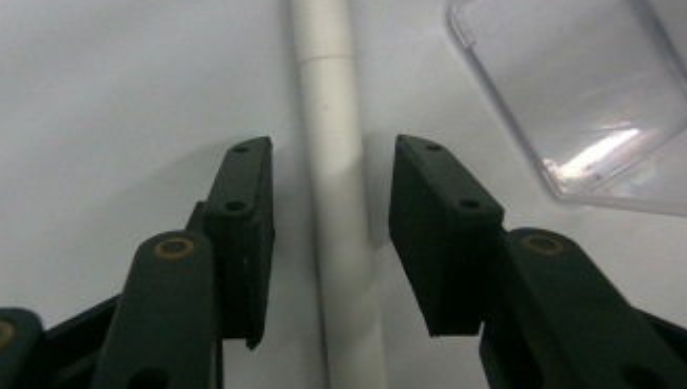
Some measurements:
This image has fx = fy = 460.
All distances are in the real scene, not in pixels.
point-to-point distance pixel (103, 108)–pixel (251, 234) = 2 in
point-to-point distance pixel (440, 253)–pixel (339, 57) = 2 in
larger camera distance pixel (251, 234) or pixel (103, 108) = pixel (103, 108)
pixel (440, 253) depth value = 3 in
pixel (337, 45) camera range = 4 in
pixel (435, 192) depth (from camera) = 3 in
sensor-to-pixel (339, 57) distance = 4 in
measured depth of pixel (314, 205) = 4 in
